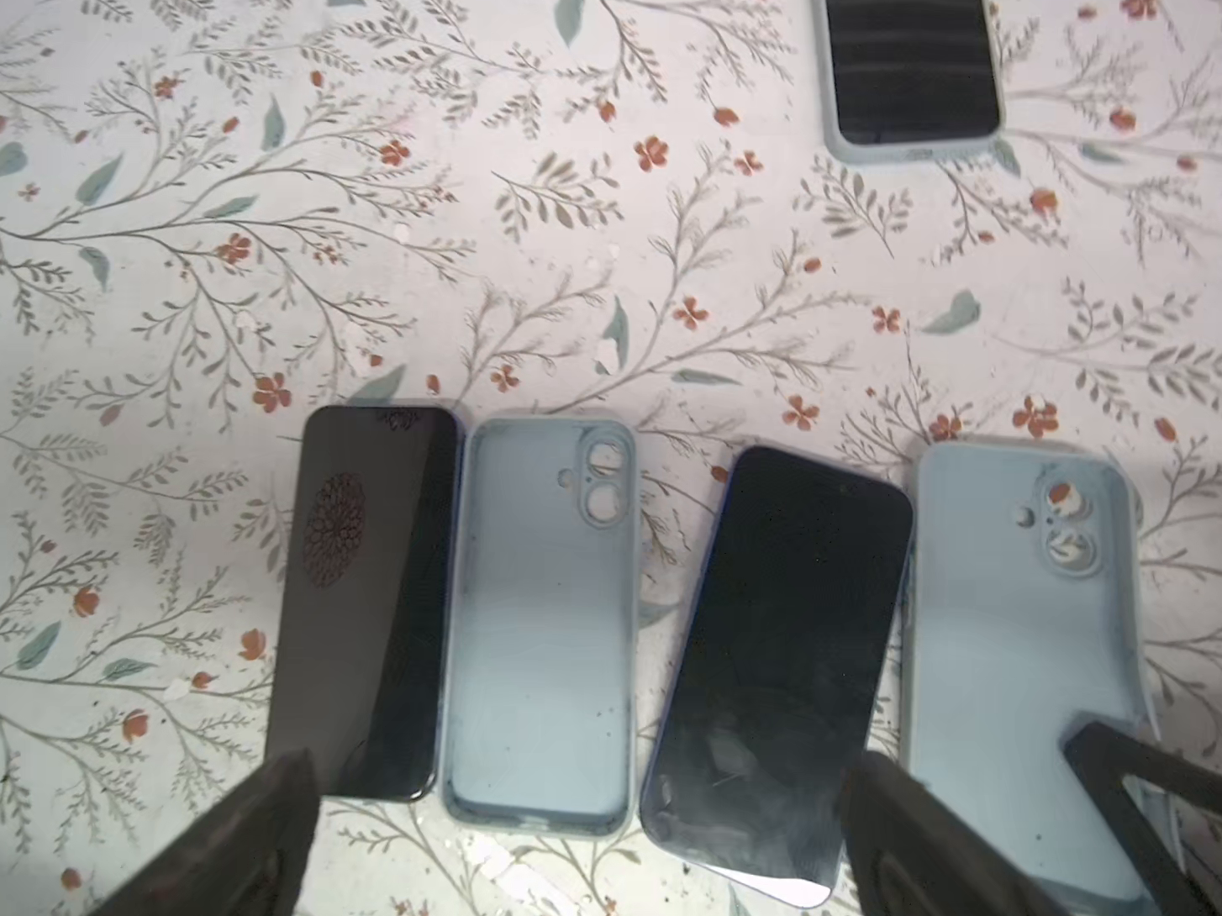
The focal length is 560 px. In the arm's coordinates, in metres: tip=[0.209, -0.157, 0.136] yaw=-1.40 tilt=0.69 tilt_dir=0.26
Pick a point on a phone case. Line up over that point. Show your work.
Phone case: pixel (1023, 642)
Spot straight below the gripper: (597, 677)
Error right in the picture ≈ 0.161 m
Error up in the picture ≈ 0.012 m
Picture right, in the arm's axes = (cos(yaw), sin(yaw)) = (cos(-1.40), sin(-1.40)) = (0.170, -0.985)
Picture up, in the arm's axes = (-sin(yaw), cos(yaw)) = (0.985, 0.170)
Move = error right × picture right + error up × picture up = 0.161 × (0.170, -0.985) + 0.012 × (0.985, 0.170) = (0.039, -0.157) m
Goal = tip + move = (0.209, -0.157) + (0.039, -0.157) = (0.248, -0.314) m
Distance to move = √(0.039² + (-0.157)²) = 0.162 m
Lined up already (within 0.02 m)? 0.162 ≥ 0.02, so no
